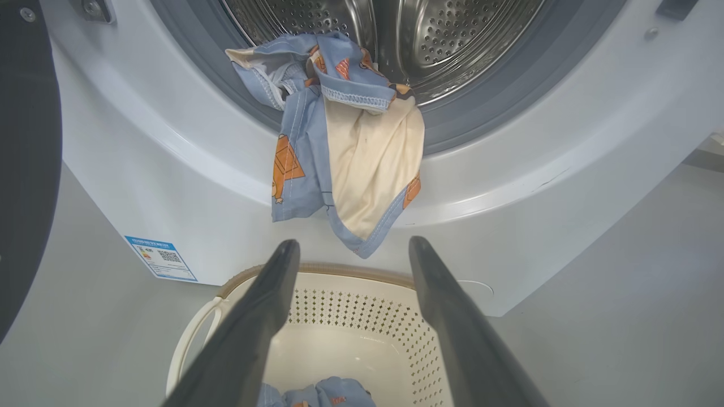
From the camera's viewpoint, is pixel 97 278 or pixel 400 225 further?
pixel 97 278

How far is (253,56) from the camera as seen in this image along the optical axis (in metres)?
0.22

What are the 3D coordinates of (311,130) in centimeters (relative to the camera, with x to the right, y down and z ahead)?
(-3.8, -5.5, 22.7)

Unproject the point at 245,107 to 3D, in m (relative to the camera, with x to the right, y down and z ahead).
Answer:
(-0.096, -0.078, 0.236)

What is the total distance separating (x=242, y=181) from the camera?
0.29 meters

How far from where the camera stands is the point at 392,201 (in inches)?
9.05

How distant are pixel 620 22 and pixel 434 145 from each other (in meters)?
0.15

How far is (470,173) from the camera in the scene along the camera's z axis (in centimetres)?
26.8

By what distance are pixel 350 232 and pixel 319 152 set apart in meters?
0.07

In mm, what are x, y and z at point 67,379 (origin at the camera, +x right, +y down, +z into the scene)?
(-384, 239, 345)

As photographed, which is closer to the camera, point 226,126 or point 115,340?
point 226,126

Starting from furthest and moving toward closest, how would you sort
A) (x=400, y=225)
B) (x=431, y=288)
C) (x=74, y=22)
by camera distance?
(x=400, y=225) → (x=74, y=22) → (x=431, y=288)

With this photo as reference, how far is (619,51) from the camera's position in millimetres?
181

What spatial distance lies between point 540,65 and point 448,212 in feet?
0.50

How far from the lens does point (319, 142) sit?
0.23m

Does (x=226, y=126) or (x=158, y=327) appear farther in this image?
(x=158, y=327)

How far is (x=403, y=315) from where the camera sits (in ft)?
1.26

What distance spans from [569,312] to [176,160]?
65.7 centimetres

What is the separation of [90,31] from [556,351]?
0.69 m

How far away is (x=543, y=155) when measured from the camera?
0.24 metres

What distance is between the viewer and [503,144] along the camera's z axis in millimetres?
244

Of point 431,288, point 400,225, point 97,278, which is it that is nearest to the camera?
point 431,288

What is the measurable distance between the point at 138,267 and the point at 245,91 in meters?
0.41
